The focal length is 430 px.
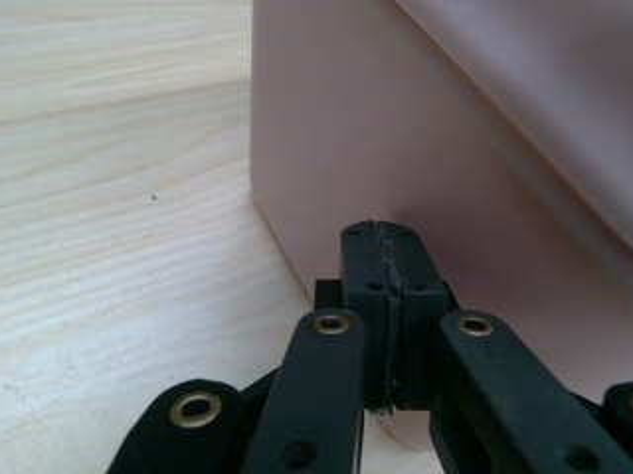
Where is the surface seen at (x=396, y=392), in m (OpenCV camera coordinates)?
(0.016, 0.030, 0.082)

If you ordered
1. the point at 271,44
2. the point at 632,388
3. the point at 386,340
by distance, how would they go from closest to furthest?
1. the point at 632,388
2. the point at 386,340
3. the point at 271,44

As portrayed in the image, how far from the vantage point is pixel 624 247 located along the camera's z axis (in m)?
0.062

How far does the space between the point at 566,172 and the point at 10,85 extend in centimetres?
25.9

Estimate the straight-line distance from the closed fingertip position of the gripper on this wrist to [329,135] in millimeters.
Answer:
38

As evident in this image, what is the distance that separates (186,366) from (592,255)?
0.453 ft

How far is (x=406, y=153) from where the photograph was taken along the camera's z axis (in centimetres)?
9.0

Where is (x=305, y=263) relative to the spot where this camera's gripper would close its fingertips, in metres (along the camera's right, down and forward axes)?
(-0.021, 0.005, 0.065)

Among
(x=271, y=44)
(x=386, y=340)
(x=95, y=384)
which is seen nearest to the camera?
(x=386, y=340)

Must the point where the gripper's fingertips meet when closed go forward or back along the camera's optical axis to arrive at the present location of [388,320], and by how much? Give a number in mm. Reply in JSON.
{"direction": "back", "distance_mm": 32}

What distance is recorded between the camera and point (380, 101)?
9.1 cm

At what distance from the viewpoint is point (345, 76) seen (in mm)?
97

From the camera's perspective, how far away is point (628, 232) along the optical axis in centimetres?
5.8

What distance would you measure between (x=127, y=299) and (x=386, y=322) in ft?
0.410

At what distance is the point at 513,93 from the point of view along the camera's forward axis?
0.209 ft

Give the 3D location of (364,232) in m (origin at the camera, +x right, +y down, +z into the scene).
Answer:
(0.012, -0.001, 0.105)

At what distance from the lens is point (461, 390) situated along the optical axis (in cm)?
6.3

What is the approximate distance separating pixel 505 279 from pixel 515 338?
17 mm

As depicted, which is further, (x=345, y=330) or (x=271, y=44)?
(x=271, y=44)

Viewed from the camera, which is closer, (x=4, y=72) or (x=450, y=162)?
(x=450, y=162)

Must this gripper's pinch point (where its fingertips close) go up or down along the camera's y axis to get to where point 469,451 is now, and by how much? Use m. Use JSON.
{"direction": "down", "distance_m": 0.028}

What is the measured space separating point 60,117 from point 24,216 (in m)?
0.060

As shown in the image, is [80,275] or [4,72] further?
[4,72]

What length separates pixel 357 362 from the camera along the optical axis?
6.5cm

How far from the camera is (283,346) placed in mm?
169

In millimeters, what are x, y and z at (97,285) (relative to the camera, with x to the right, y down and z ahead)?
(-85, 19, 172)

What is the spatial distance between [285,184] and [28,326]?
0.350ft
